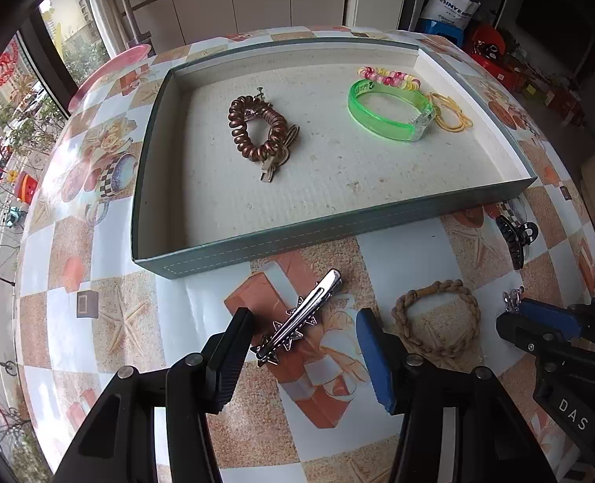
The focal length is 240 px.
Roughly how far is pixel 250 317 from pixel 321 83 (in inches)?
8.34

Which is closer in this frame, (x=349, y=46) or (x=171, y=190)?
(x=171, y=190)

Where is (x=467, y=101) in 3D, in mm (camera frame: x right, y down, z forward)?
(171, -146, 171)

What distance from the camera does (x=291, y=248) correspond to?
5.23 inches

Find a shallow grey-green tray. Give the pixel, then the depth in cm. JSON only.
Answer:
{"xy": [341, 224], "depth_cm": 11.6}

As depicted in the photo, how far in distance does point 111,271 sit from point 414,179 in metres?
0.22

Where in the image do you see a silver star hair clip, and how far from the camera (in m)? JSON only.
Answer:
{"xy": [298, 320], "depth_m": 0.118}

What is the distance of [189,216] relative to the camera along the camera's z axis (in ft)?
0.48

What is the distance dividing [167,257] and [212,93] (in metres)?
0.18

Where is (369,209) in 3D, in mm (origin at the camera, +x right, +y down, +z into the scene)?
(33, -15, 107)

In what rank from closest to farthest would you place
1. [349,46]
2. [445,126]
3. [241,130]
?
[241,130]
[445,126]
[349,46]

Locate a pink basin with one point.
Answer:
(113,67)

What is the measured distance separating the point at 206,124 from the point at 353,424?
0.24m

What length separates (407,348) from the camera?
11.3cm

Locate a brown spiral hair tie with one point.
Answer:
(257, 126)

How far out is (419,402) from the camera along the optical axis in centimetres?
5.2

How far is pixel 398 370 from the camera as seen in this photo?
2.68 inches

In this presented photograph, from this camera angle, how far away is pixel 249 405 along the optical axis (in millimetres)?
106

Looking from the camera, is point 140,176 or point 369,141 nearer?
point 140,176

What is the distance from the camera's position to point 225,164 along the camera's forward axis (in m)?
0.16

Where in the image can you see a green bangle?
(388, 108)

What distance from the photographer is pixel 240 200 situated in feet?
0.49
